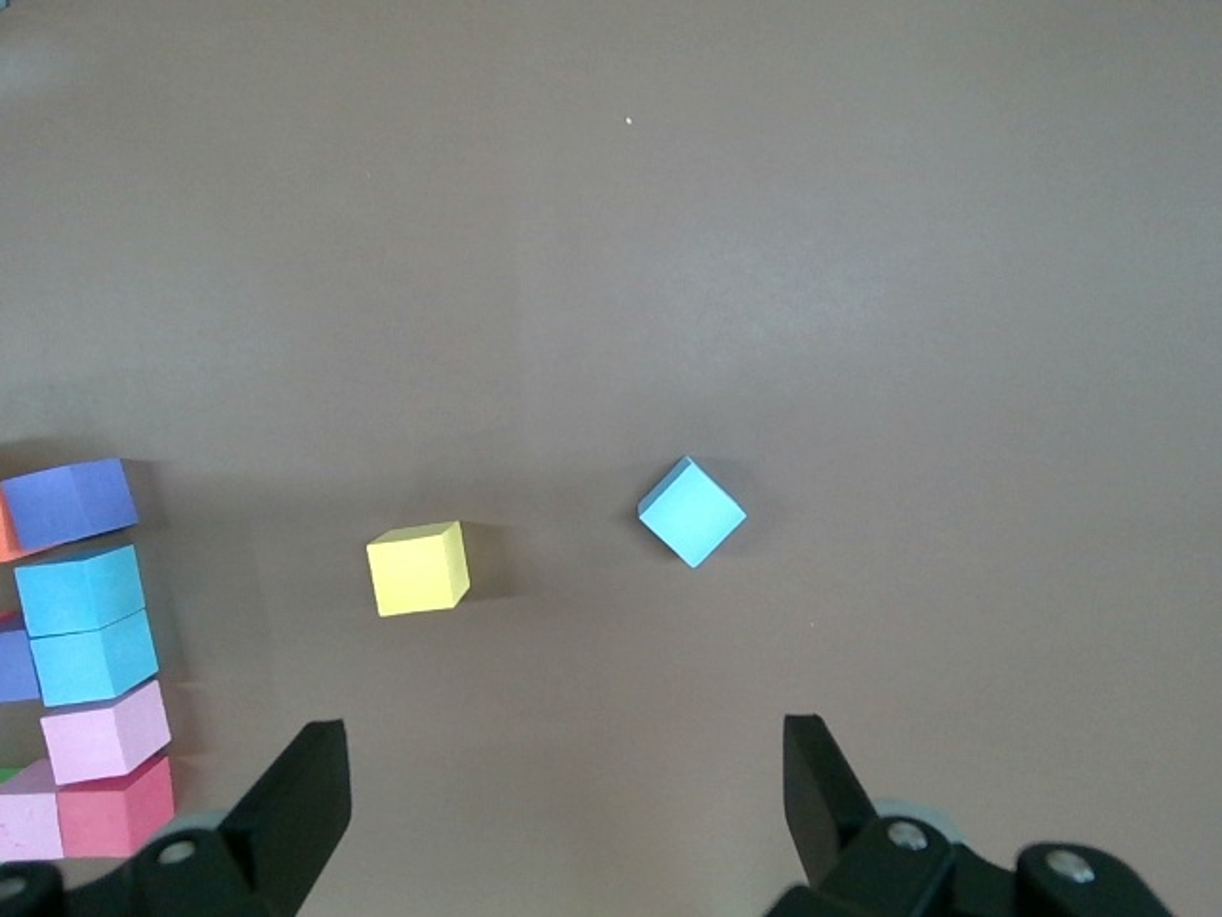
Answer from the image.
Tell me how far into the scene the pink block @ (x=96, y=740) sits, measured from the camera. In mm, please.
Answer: Roughly 613 mm.
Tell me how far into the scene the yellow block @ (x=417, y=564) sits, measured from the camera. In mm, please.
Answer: Roughly 587 mm.
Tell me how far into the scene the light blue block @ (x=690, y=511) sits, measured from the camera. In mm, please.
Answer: Roughly 577 mm.
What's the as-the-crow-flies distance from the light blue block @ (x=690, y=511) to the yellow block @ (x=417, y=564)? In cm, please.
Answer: approx 22.0 cm
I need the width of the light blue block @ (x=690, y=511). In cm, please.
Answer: Around 6.7 cm across.
